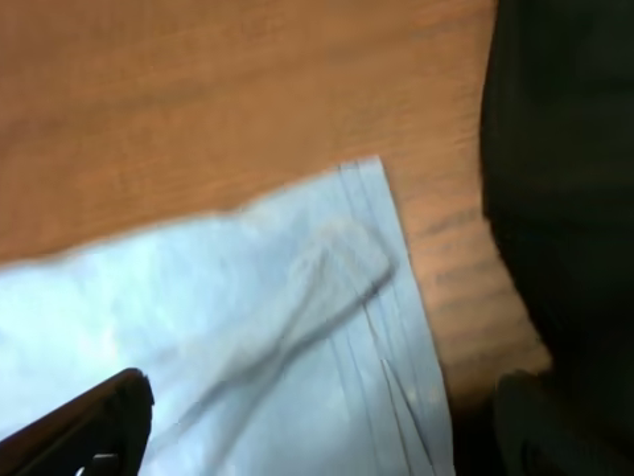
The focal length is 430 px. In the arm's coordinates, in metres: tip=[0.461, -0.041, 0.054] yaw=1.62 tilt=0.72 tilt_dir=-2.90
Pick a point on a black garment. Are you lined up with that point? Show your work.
Black garment: pixel (618, 197)
Spot straight below the gripper: (351, 379)
Offset right in the image ≈ 0.090 m
Offset up in the image ≈ 0.058 m
Image right, in the arm's axes = (cos(yaw), sin(yaw)) = (cos(1.62), sin(1.62)) = (-0.049, 0.999)
Image up, in the arm's axes = (-sin(yaw), cos(yaw)) = (-0.999, -0.049)
Move = offset right * image right + offset up * image up = 0.090 * (-0.049, 0.999) + 0.058 * (-0.999, -0.049) = (-0.062, 0.087) m
Target = tip + move = (0.461, -0.041) + (-0.062, 0.087) = (0.399, 0.046) m
Length of the move = sqrt((-0.062)^2 + 0.087^2) = 0.107 m
Lined up (within 0.02 m)? 0.107 >= 0.02, so no
